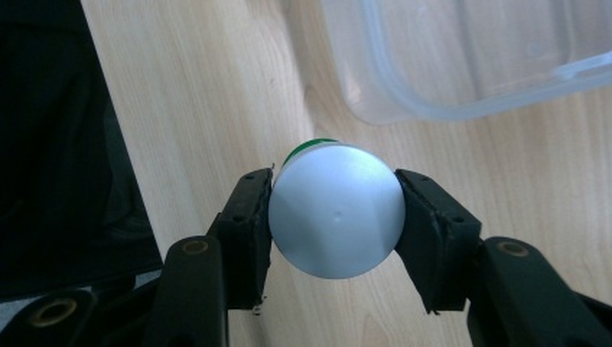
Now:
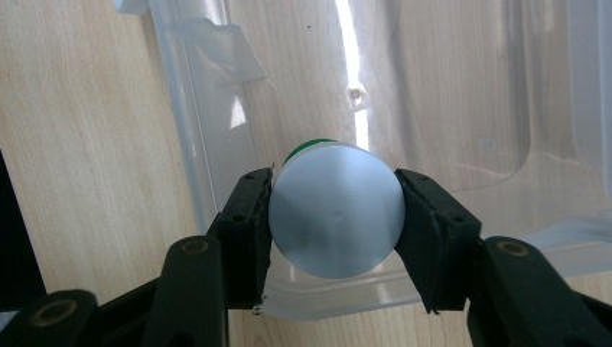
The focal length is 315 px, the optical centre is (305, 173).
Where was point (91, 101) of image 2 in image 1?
[191, 32]
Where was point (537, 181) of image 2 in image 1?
[580, 78]
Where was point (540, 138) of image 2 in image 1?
[578, 39]
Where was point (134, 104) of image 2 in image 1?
[230, 32]
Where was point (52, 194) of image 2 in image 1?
[156, 120]
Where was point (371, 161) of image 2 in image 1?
moved
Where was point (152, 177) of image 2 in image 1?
[248, 96]
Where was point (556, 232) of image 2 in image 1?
[601, 122]
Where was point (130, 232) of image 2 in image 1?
[229, 150]
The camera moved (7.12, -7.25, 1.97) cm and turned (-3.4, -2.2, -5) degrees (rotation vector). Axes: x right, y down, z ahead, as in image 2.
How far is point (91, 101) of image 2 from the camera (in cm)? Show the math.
Match in image 1: (191, 32)
Lens distortion: small
Without the rotation = (191, 32) rotated by (3.4, 2.2, 5) degrees = (215, 2)
Parallax in x = 215 - 91 = 124 px
Pixels from centre = 215 - 305 = -90 px
Depth = (focal length * move right - pixels from centre * move ahead) / parallax = (315 * 7.12 - (-90) * 1.97) / 124 = (2242.8 - (-177.3)) / 124 = 2420.1 / 124 = 19.5 cm
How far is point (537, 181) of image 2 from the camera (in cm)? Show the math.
Match in image 1: (580, 78)
Lens distortion: small
Without the rotation = (580, 78) rotated by (3.4, 2.2, 5) degrees = (616, 80)
Parallax in y = 80 - 181 = -101 px
Pixels from centre = 80 - 173 = -93 px
Depth = (focal length * move down - pixels from centre * move ahead) / parallax = (315 * (-7.25) - (-93) * 1.97) / (-101) = (-2283.75 - (-183.21)) / (-101) = -2100.54 / (-101) = 20.8 cm
